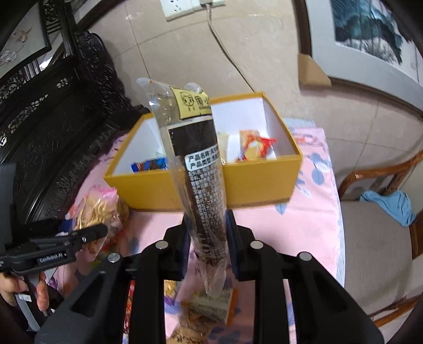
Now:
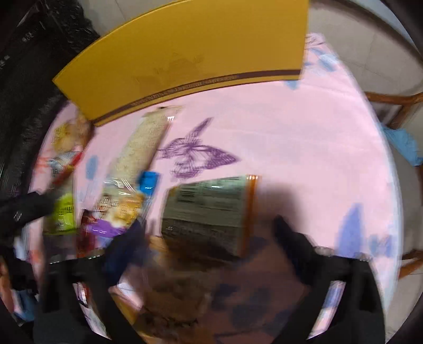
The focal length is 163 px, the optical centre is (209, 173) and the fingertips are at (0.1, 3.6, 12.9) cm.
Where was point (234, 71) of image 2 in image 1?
[239, 203]
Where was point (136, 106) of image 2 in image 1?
[171, 211]
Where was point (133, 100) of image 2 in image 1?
[169, 208]
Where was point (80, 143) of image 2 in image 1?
[119, 220]
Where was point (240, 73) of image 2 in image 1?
[242, 204]
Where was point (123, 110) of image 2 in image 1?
[159, 210]
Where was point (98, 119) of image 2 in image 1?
[138, 209]
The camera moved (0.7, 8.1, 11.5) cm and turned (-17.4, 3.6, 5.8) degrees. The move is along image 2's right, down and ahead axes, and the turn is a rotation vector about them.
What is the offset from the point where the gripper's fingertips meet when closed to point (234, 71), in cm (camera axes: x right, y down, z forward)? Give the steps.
Match in image 1: (239, 203)
Lens distortion: too large to triangulate
Depth by eye ≈ 16.3 cm
Right of the camera ≈ 2.9 cm
Down from the camera ≈ -11.9 cm
Offset = (right, down, depth) − fingertips = (2.9, -11.9, 16.3) − (0.1, 3.6, 12.9) = (2.8, -15.5, 3.4) cm
Between the fingers? no
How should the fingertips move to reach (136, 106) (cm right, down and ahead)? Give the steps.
Match in image 1: (171, 211)
Lens distortion: too large to triangulate
Depth by eye ≈ 19.6 cm
Right of the camera ≈ -10.1 cm
Down from the camera ≈ -9.3 cm
Offset = (right, down, depth) − fingertips = (-10.1, -9.3, 19.6) − (0.1, 3.6, 12.9) = (-10.2, -12.9, 6.7) cm
Between the fingers? no
